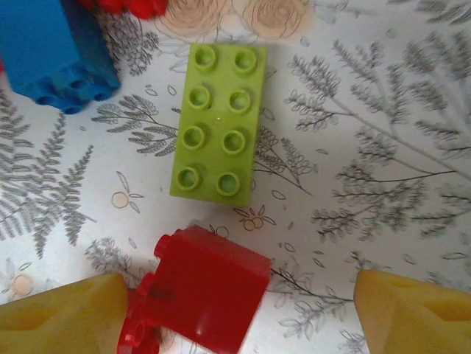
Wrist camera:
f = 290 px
(1) Which way could the red lego at (203, 293) slide in the image and risk hitting the blue lego at (54, 54), left or right?
Solution: left
(2) A tool is carried from the green lego at (221, 105) straight over to the blue lego at (54, 54). Does it head right or left in the picture?
Solution: left
